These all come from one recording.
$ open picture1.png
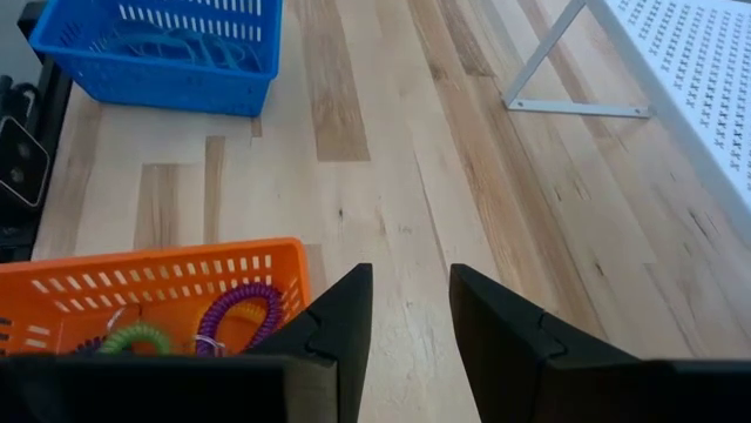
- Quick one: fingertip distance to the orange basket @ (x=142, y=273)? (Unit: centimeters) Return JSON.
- {"value_cm": 16.7}
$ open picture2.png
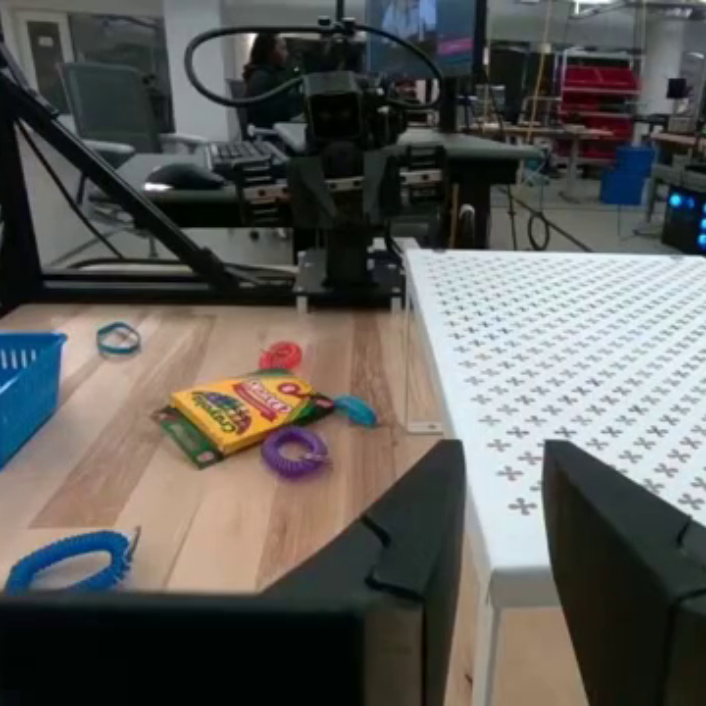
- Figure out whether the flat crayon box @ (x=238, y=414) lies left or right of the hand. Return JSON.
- {"value": "left"}
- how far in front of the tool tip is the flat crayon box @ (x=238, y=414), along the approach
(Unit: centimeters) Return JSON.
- {"value_cm": 31.8}
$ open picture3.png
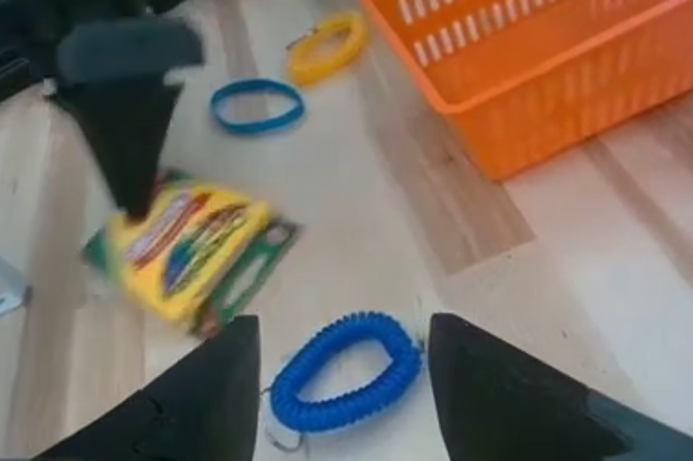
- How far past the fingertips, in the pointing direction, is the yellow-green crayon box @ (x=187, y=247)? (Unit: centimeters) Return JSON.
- {"value_cm": 17.3}
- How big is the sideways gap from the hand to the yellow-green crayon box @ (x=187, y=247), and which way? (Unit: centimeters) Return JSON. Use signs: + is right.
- {"right_cm": -6.4}
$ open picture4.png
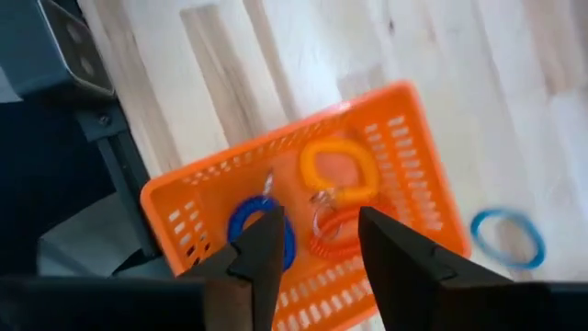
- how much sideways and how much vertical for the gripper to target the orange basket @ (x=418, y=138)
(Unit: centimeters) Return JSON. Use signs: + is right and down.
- {"right_cm": 6.0, "down_cm": -1.1}
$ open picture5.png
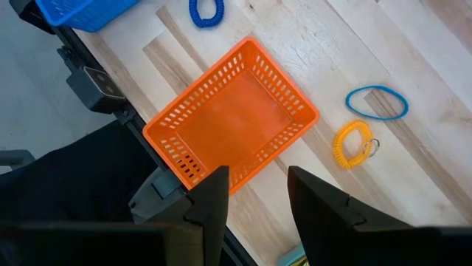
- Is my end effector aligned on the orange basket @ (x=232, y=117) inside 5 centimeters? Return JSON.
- {"value": true}
